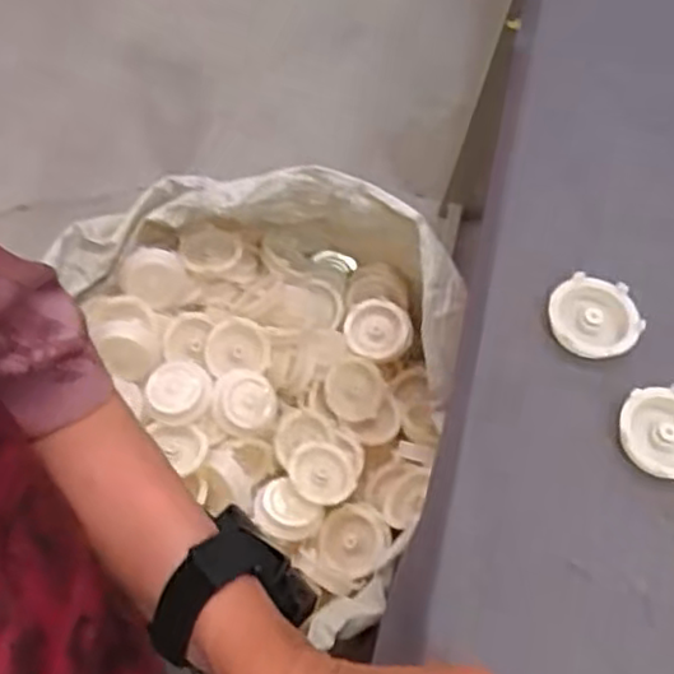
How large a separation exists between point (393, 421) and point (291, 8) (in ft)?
4.84

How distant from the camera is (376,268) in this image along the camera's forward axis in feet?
2.61

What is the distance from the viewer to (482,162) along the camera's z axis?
53.97 inches

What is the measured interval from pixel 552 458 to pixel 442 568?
9.5cm

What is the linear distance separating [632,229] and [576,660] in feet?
1.02

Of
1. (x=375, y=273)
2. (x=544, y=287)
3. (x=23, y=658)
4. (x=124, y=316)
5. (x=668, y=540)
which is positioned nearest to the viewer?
(x=23, y=658)

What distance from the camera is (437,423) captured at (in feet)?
2.40

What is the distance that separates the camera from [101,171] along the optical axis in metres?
1.67

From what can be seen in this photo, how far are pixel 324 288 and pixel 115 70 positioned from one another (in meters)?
1.09

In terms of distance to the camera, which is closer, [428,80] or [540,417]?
[540,417]

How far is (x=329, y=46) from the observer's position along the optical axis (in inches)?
74.17

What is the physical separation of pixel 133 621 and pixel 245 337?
306mm

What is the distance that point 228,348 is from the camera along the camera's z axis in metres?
0.72

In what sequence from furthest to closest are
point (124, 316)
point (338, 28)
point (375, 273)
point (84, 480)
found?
point (338, 28) > point (375, 273) > point (124, 316) > point (84, 480)

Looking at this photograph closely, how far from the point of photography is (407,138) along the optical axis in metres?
1.64

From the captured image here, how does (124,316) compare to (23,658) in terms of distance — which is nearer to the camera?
(23,658)

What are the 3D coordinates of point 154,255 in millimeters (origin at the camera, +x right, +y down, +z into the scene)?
(-160, -72, 713)

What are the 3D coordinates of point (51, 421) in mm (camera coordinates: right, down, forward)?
(-139, 41, 392)

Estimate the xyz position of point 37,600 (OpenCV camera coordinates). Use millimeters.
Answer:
(-111, 98, 299)

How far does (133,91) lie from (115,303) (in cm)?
109.5

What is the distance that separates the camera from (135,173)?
5.450 feet

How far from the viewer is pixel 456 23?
6.576 feet

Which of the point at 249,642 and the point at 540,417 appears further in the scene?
the point at 540,417
